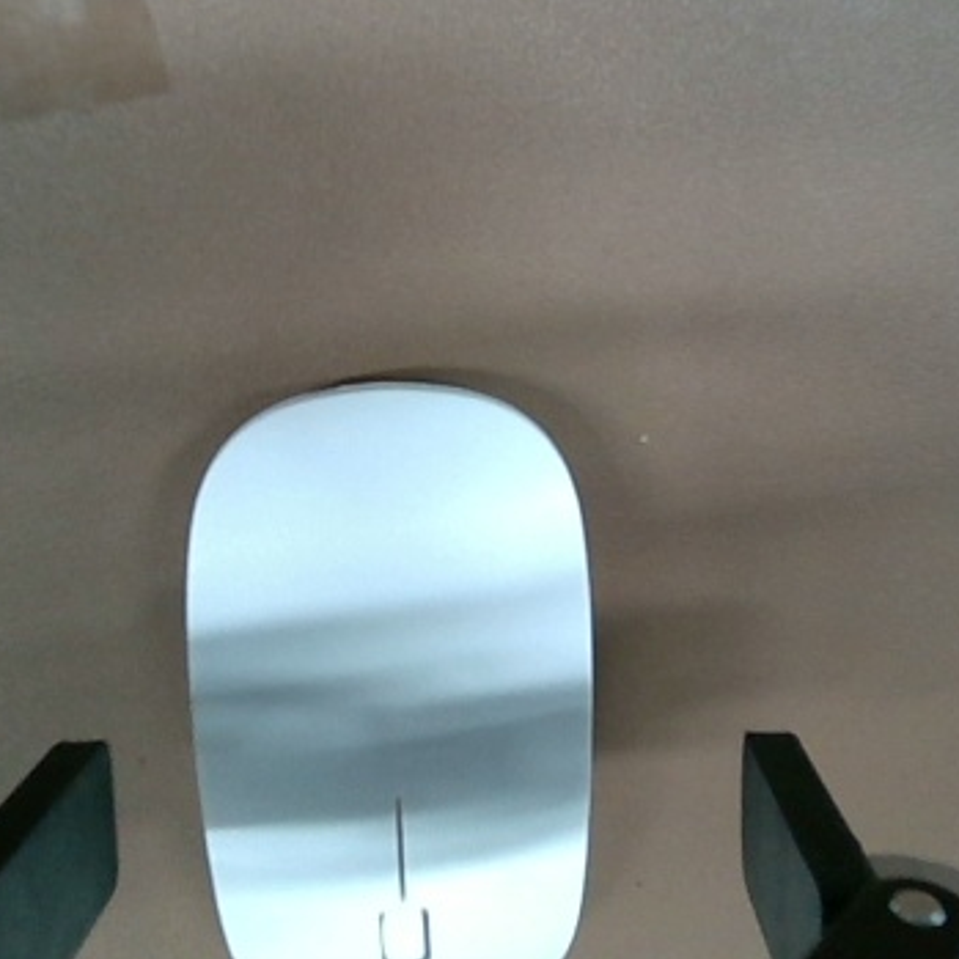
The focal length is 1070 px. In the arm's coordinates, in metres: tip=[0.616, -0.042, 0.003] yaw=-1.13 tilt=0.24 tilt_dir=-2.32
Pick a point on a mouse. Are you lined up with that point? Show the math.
Mouse: pixel (397, 688)
Spot straight below the gripper: (433, 757)
Gap right in the image ≈ -0.005 m
Gap up in the image ≈ 0.015 m
Image right, in the arm's axes = (cos(yaw), sin(yaw)) = (cos(-1.13), sin(-1.13)) = (0.427, -0.904)
Image up, in the arm's axes = (-sin(yaw), cos(yaw)) = (0.904, 0.427)
Move = gap right × image right + gap up × image up = -0.005 × (0.427, -0.904) + 0.015 × (0.904, 0.427) = (0.011, 0.011) m
Target = tip + move = (0.616, -0.042) + (0.011, 0.011) = (0.627, -0.031) m
Distance to move = √(0.011² + 0.011²) = 0.016 m
Lined up (within 0.02 m)? 0.016 < 0.02, so yes
